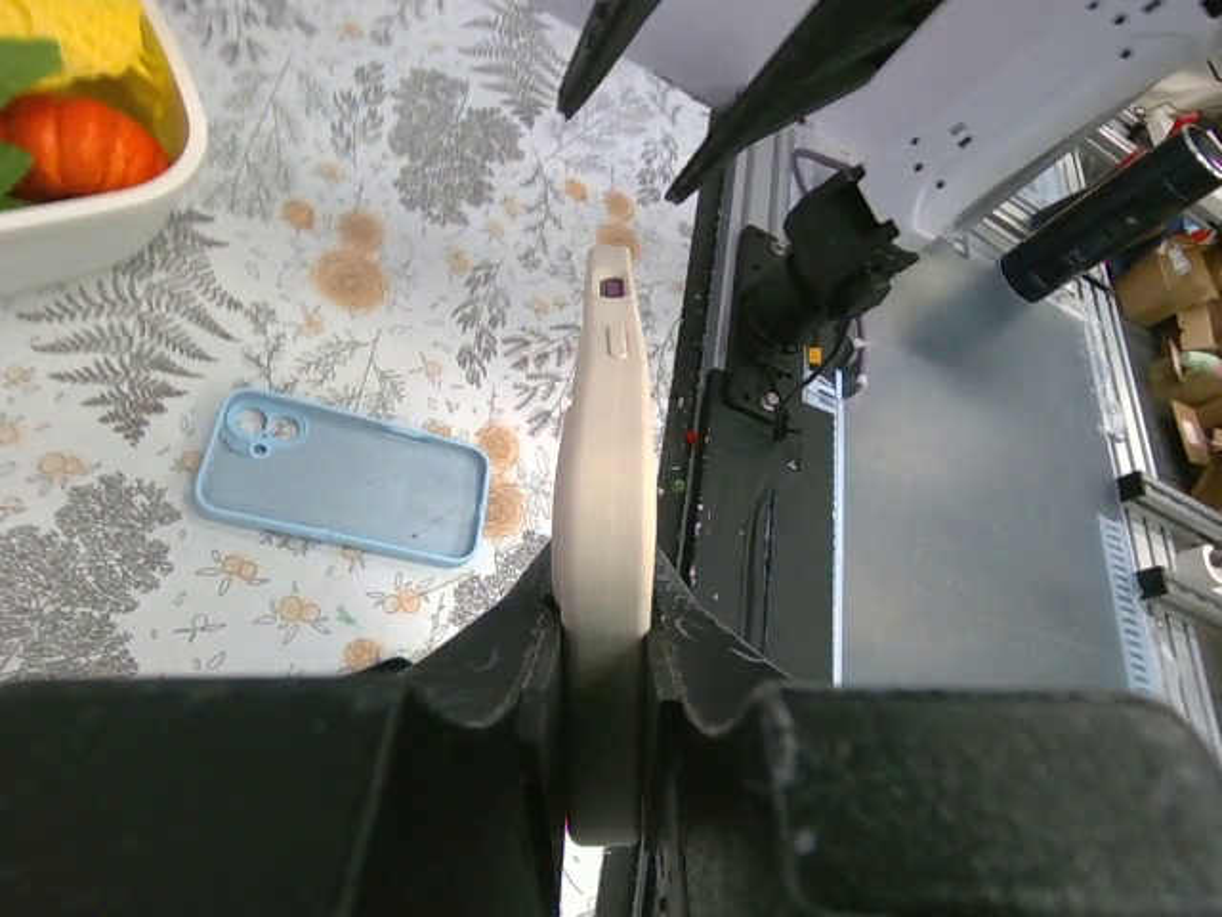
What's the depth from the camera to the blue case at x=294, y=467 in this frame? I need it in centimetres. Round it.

Depth: 41 cm.

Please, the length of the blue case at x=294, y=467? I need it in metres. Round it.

I'd say 0.15 m.

